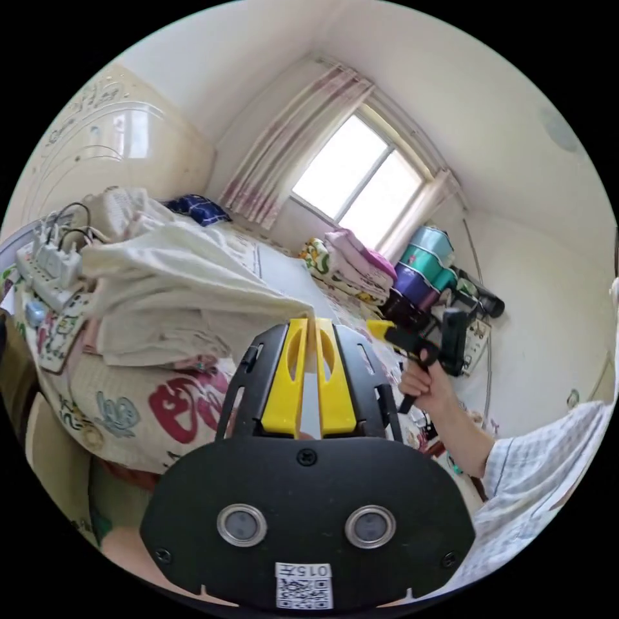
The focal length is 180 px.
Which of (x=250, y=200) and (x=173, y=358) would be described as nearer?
(x=173, y=358)

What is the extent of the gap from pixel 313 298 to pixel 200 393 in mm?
913

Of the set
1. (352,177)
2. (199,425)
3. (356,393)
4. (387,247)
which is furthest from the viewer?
(387,247)

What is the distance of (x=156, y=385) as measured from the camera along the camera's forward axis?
229 millimetres

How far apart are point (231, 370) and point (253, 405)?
0.375 m

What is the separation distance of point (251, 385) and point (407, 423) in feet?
2.655

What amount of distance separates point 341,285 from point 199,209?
1.394 metres

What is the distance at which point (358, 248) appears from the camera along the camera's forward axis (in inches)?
60.89

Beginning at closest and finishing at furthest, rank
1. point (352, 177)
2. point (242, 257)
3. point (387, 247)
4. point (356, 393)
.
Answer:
point (356, 393) → point (242, 257) → point (352, 177) → point (387, 247)

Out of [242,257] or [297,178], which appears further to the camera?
[297,178]

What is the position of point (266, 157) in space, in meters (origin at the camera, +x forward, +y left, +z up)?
(1.392, 0.452, 1.612)

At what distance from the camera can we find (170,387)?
0.248 m

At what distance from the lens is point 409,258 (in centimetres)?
215.0

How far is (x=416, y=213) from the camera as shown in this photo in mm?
2021

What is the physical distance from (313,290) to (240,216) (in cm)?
125.4

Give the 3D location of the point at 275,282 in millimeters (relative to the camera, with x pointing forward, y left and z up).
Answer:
(962, 194, 176)

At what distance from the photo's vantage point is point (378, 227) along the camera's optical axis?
2.375m

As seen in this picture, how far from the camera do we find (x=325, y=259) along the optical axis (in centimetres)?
156.5

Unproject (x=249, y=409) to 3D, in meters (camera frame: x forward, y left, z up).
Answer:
(0.064, 0.024, -0.038)

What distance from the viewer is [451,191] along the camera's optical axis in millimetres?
1793

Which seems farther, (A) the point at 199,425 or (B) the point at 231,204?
(B) the point at 231,204

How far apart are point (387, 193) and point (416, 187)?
54.9 centimetres

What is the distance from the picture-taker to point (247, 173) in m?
1.449
